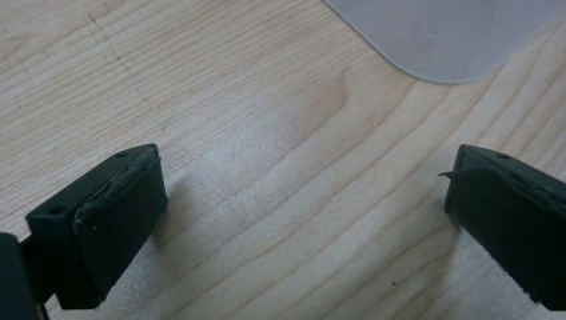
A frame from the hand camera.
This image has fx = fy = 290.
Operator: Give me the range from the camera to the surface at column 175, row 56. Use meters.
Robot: 0.118 m
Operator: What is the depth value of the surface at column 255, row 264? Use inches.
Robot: 3.4 in
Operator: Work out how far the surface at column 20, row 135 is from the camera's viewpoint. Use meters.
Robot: 0.104 m
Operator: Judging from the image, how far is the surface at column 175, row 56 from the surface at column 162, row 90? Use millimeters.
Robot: 17 mm
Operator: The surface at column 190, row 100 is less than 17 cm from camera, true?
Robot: yes
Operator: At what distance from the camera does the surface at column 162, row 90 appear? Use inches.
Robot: 4.4 in
